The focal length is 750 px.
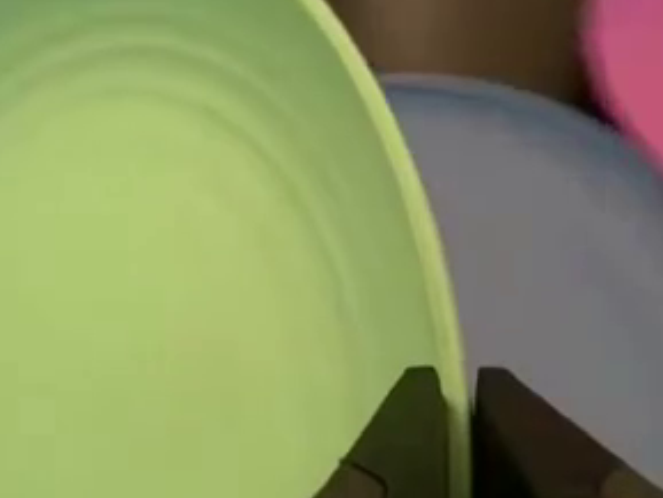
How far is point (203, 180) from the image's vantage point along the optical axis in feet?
0.478

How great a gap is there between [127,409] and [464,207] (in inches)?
6.94

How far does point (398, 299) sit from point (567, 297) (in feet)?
0.568

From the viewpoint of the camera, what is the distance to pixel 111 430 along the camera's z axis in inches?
5.81

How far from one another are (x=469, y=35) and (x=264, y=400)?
0.264m

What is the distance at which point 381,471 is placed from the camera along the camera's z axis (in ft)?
0.238

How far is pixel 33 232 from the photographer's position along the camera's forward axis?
0.166m

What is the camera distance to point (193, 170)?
0.147 metres

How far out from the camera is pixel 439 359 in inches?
3.63

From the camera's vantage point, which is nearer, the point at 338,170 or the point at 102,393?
the point at 338,170

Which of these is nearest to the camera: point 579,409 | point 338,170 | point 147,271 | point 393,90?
point 338,170

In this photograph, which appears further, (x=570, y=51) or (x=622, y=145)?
(x=570, y=51)

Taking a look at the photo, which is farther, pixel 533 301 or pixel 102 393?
pixel 533 301

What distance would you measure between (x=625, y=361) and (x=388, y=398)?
0.614 feet

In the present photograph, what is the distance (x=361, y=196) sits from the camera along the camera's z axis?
0.117m

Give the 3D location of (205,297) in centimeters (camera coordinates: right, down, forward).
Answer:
(-2.3, 0.9, 14.2)

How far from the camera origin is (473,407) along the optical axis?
0.091m

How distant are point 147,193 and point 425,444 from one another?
0.304ft

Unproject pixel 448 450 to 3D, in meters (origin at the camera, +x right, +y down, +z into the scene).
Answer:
(0.013, 0.022, 0.079)

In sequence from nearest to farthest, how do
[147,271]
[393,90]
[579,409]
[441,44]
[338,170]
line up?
[338,170], [147,271], [579,409], [393,90], [441,44]

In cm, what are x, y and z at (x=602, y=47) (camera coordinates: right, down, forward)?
(12.0, -8.9, 32.8)

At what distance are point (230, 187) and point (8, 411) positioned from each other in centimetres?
7.2

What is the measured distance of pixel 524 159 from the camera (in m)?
0.286
